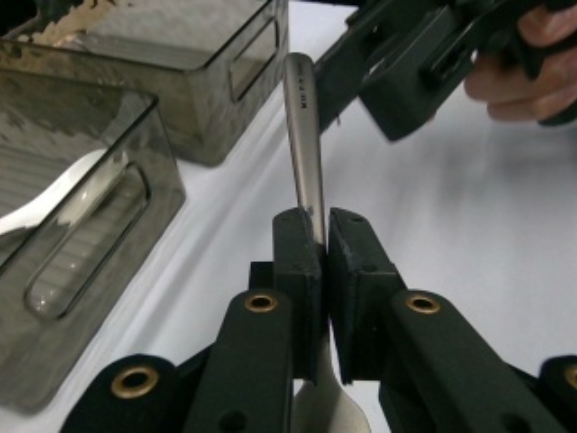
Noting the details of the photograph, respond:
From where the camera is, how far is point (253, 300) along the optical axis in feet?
0.227

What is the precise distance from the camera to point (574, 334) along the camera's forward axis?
0.200 m

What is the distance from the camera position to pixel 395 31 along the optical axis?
18.0cm

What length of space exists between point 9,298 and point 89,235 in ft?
0.337

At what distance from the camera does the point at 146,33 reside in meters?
0.402

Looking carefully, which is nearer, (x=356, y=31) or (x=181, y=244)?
(x=356, y=31)

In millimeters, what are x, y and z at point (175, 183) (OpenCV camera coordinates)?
(-71, -21, 246)

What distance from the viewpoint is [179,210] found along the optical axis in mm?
258

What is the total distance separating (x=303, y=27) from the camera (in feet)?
1.342

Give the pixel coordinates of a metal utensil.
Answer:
[305, 143]

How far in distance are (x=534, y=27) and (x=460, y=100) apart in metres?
0.172

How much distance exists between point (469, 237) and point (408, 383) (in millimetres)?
199

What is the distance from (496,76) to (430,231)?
9.4cm

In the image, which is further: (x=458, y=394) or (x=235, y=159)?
(x=235, y=159)

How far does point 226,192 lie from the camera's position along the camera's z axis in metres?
0.268

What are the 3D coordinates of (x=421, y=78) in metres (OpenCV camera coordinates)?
(0.042, -0.044, 0.126)

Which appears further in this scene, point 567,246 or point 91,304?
point 567,246

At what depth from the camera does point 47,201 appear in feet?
0.815
